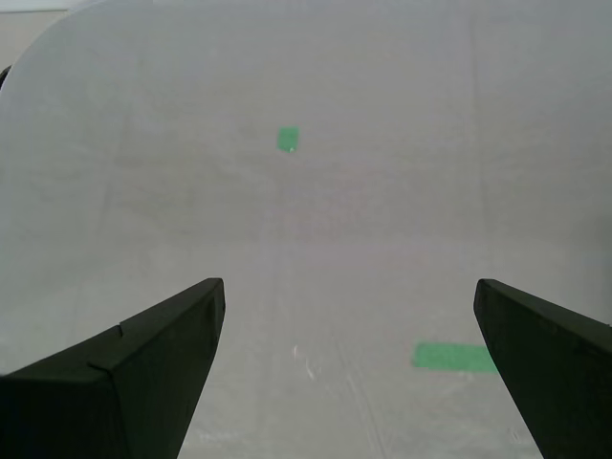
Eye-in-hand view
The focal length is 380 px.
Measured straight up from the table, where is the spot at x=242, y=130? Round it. 0 inches
